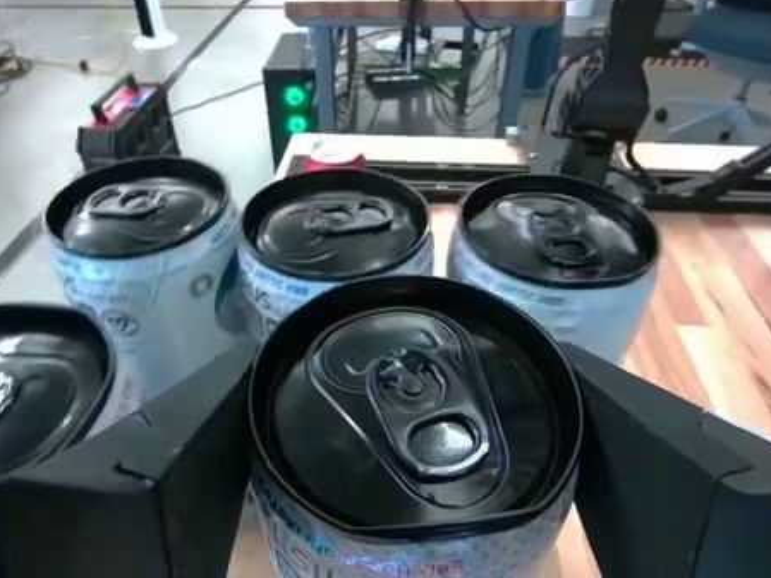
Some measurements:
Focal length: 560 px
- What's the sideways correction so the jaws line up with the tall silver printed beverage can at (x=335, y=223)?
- 1.6 cm left.
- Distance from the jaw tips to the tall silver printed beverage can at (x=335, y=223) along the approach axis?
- Approximately 5.7 cm.
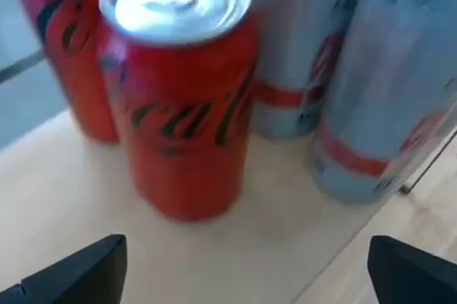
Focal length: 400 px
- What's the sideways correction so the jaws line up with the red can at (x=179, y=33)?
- 2.2 cm left.
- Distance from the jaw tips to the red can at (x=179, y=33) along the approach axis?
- Approximately 4.5 cm.
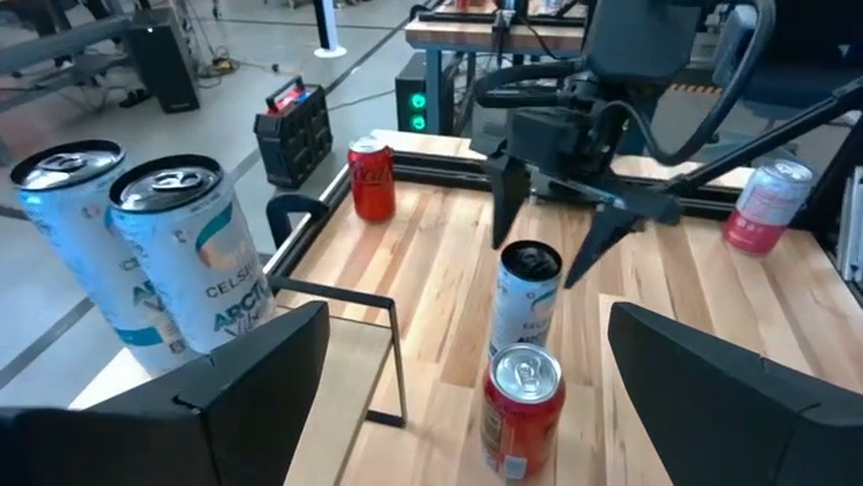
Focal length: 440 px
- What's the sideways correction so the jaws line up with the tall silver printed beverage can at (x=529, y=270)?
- 6.6 cm right.
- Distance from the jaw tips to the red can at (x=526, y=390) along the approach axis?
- Approximately 17.1 cm.
